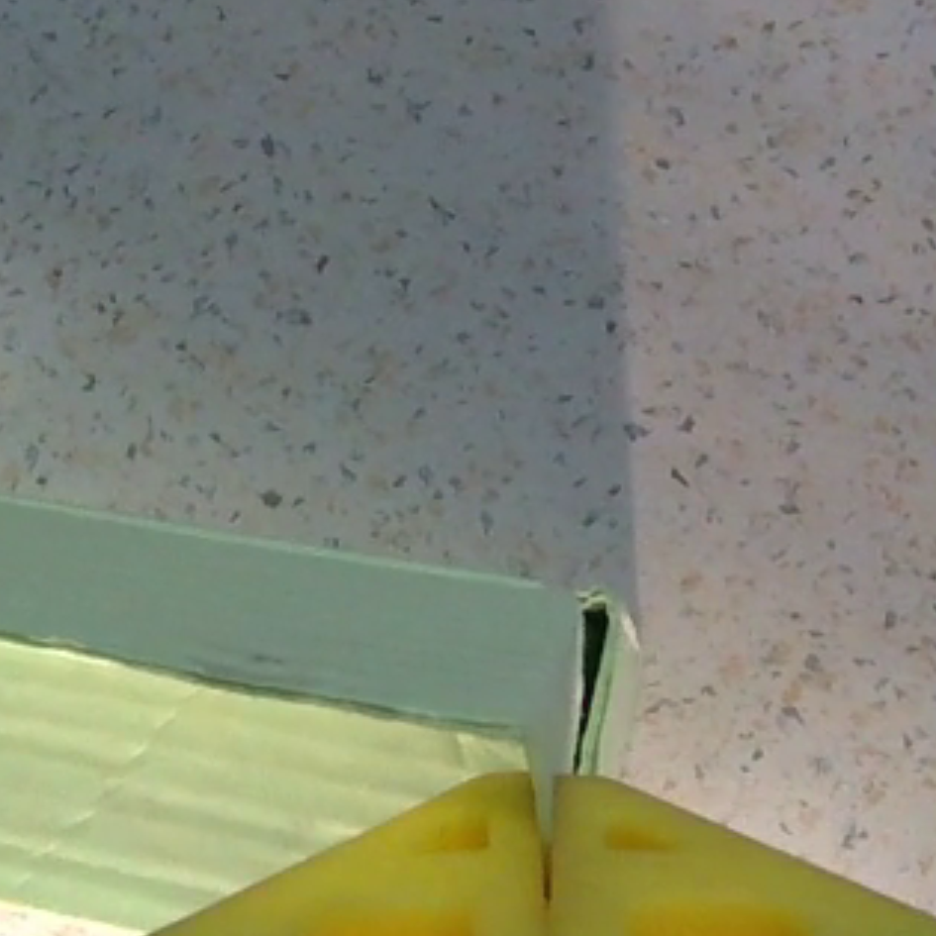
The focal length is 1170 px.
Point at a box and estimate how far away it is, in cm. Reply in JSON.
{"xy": [102, 717], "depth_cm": 11.4}
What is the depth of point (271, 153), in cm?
24.2
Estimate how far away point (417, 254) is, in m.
0.233
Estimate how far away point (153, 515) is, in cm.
22.6
